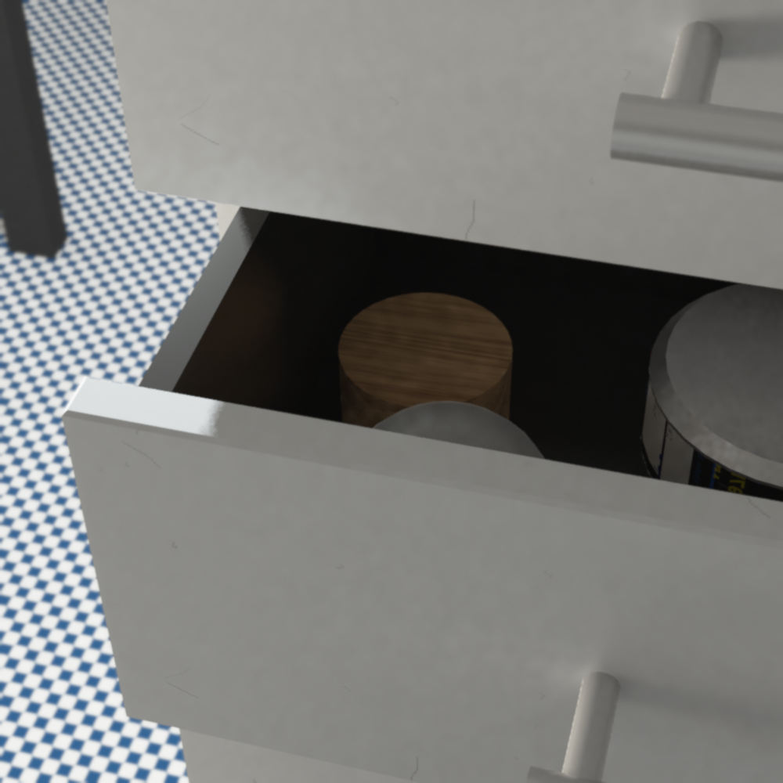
Tell me: the cylinder at (423, 357) or the spot at (364, 140), which is nearer the camera? -> spot at (364, 140)
nearer the camera? the spot at (71, 777) or the spot at (515, 599) -> spot at (515, 599)
The spot at (377, 486) is how far from the camera? Give it in centimetres. Digits only. -> 31.0
